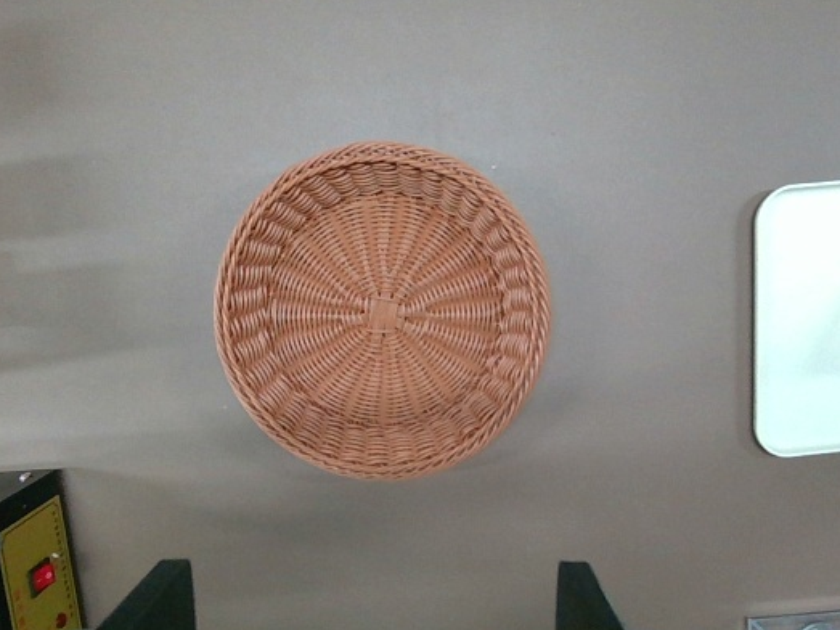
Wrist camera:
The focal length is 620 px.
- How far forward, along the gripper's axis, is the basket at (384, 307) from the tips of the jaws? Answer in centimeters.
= 43.6
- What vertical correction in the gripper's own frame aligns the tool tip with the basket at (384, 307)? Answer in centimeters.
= up: 4.1
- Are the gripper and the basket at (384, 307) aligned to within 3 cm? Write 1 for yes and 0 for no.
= 0
